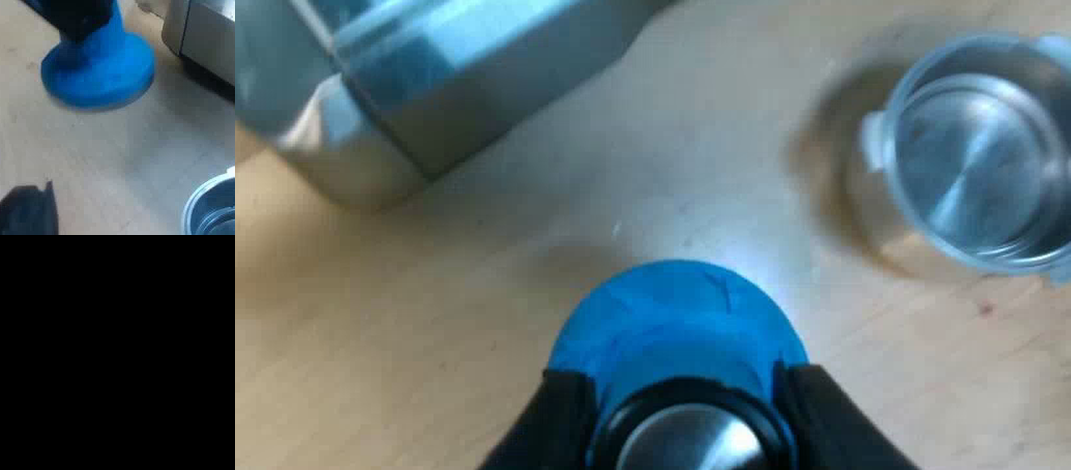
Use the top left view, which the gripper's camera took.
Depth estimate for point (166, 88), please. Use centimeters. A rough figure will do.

About 36 centimeters from the camera.

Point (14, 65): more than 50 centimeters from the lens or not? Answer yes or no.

No

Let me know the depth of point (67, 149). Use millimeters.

It's 334 millimeters away.

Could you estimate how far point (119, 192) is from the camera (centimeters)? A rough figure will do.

31 centimeters.

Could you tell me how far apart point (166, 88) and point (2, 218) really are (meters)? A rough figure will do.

It's about 0.26 meters.

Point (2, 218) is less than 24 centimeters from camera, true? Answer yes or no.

Yes

